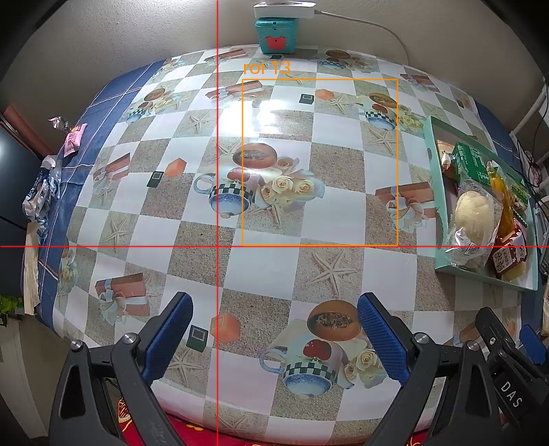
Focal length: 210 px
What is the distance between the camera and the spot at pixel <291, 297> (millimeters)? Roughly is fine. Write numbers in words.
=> One hundred ninety-three millimetres.
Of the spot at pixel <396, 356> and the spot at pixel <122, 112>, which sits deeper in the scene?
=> The spot at pixel <122, 112>.
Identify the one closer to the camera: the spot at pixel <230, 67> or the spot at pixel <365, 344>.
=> The spot at pixel <365, 344>.
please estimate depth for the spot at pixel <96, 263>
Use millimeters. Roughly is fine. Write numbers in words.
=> Two hundred fourteen millimetres.
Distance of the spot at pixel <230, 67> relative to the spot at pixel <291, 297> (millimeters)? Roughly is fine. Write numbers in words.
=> Four hundred twenty-four millimetres.
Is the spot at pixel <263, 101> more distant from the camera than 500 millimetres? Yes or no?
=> No.
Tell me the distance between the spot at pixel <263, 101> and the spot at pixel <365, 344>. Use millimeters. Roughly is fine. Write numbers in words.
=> Three hundred forty-one millimetres.
